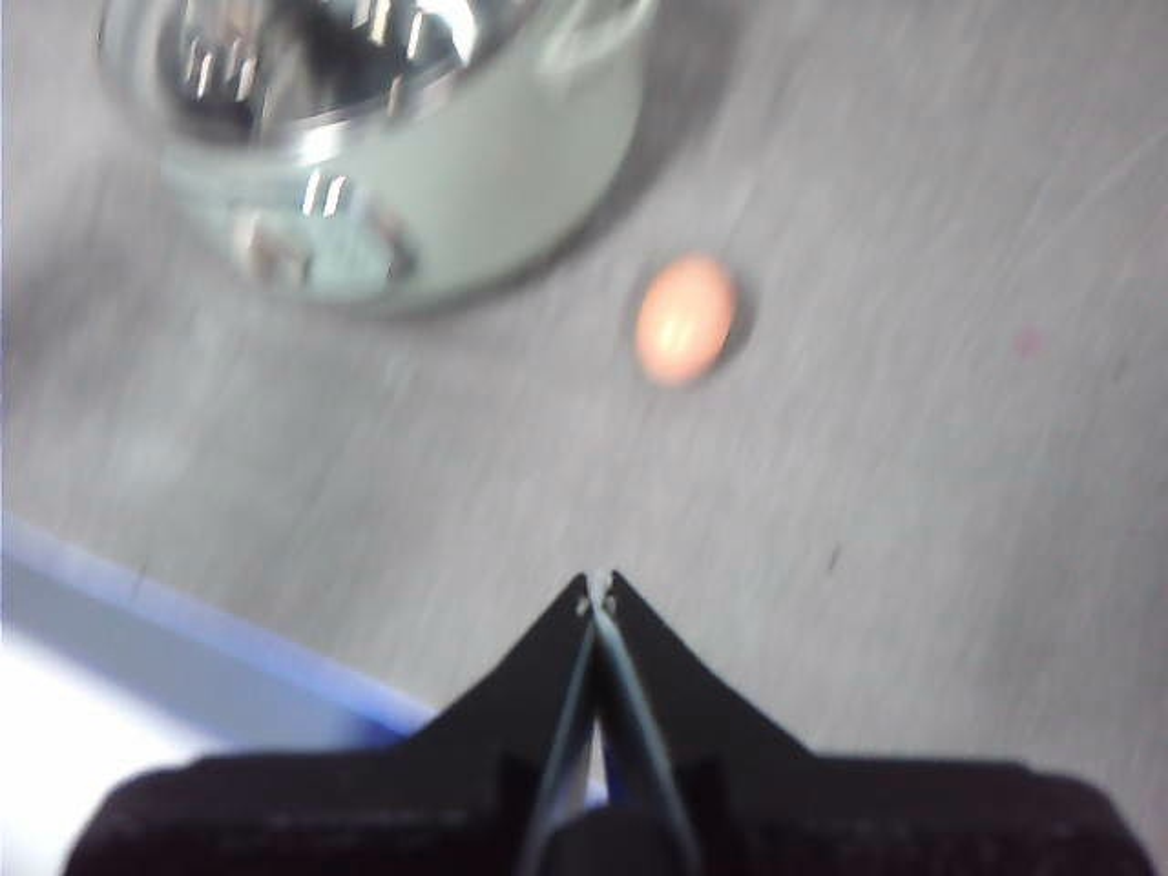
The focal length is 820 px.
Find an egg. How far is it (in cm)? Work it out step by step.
Location: (690, 300)
Edge pixels: (644, 304), (727, 337)
Size in the image = sqrt((727 - 644)**2 + (337 - 304)**2) = 89 px
Physical size ~ 4.2 cm
Depth = focal length * physical size / size in the image = 820 * 4.2 / 89 = 38.7 cm
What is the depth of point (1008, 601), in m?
0.330
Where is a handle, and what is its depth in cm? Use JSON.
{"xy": [577, 50], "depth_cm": 34.4}
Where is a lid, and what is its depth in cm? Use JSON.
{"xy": [216, 72], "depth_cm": 44.2}
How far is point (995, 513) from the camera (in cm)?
34.4
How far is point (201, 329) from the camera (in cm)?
48.8
